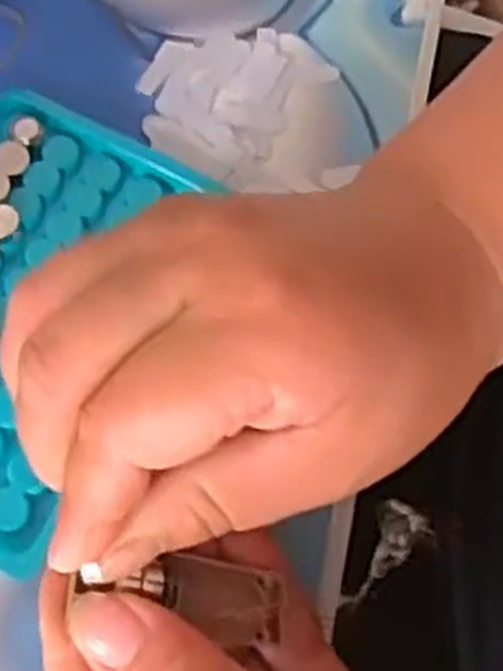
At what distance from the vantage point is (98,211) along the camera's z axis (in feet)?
1.008

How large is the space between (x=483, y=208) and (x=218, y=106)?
11.6 centimetres

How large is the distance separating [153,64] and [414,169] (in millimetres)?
120

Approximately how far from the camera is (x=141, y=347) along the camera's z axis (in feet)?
0.682

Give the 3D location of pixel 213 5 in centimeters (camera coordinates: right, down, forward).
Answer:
(-1.3, -12.0, 35.3)

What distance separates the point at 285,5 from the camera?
1.169ft

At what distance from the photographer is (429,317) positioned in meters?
0.224

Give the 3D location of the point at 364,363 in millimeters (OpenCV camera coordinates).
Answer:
(23, 5, 213)

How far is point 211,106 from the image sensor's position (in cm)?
33.3

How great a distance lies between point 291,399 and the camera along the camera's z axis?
0.672ft

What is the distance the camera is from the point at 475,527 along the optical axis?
13.25 inches

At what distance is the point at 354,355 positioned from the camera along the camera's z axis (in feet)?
0.691

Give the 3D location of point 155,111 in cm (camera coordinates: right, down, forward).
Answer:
(-3.2, -7.5, 32.9)

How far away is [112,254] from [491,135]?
0.340ft

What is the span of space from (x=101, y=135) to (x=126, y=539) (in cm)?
14.5

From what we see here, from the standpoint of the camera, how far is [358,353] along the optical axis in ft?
0.692

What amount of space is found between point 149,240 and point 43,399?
0.138 ft
